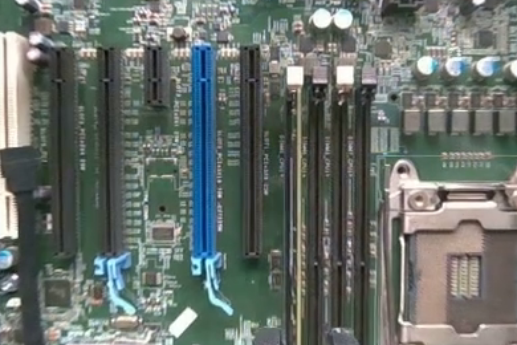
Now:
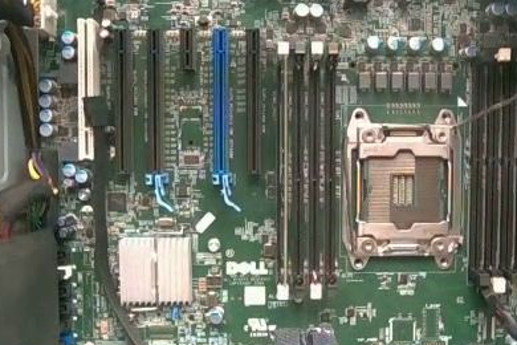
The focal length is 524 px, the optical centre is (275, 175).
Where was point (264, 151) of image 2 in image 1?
[267, 222]
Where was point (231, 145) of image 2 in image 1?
[219, 212]
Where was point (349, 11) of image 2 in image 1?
[389, 20]
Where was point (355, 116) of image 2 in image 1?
[398, 170]
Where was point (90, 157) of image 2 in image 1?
[13, 234]
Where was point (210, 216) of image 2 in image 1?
[189, 314]
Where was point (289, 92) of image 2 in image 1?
[304, 137]
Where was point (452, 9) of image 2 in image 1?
out of view
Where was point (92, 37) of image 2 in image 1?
[14, 60]
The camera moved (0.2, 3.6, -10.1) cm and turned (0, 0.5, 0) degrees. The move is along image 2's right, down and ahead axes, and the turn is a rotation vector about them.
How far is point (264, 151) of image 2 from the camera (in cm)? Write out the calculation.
In image 1: (267, 222)
Lens distortion: small
With the camera's turn undone = (267, 222) rotated by (0, -0.5, 0) degrees = (262, 222)
Parallax in y = 222 - 151 = 71 px
Pixels from centre = 222 - 175 = 47 px
Depth = (focal length × move down - pixels from centre × move ahead) / parallax = (524 × 3.6 - 47 × (-10.1)) / 71 = (1886.4 - (-474.7)) / 71 = 2361.1 / 71 = 33.3 cm
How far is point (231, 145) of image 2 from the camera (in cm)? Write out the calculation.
In image 1: (219, 212)
Lens distortion: small
With the camera's turn undone = (219, 212) rotated by (0, -0.5, 0) degrees = (214, 212)
Parallax in y = 212 - 145 = 67 px
Pixels from centre = 212 - 175 = 37 px
Depth = (focal length × move down - pixels from centre × move ahead) / parallax = (524 × 3.6 - 37 × (-10.1)) / 67 = (1886.4 - (-373.7)) / 67 = 2260.1 / 67 = 33.7 cm
